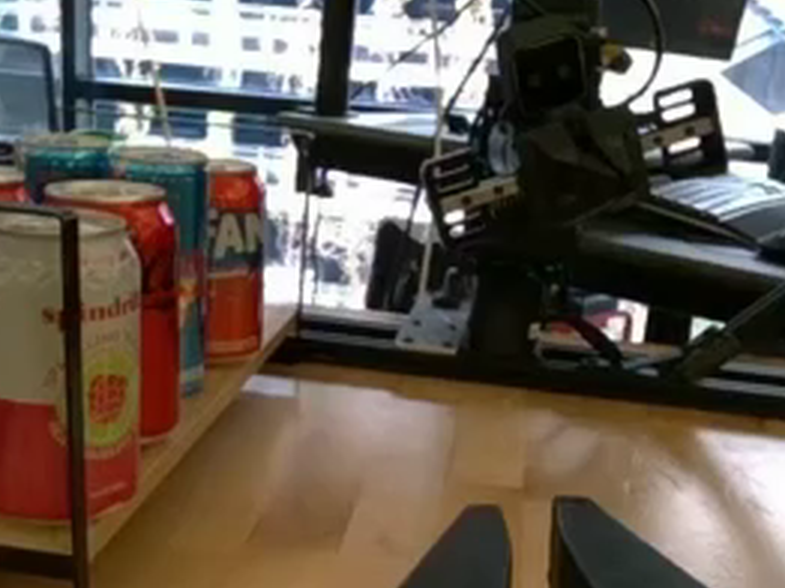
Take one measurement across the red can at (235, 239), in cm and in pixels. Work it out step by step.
Physical span ~ 12.1 cm
Edge pixels: (235, 160), (235, 358)
Apparent span = 358 - 160 = 198 px
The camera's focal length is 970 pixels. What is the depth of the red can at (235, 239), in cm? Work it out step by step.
Depth = focal length * physical span / apparent span = 970 * 12.1 / 198 = 59.3 cm
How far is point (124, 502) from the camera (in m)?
0.414
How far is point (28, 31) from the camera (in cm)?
321.4
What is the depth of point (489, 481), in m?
0.588
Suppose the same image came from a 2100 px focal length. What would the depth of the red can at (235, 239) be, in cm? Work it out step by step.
Depth = focal length * physical span / apparent span = 2100 * 12.1 / 198 = 128.3 cm
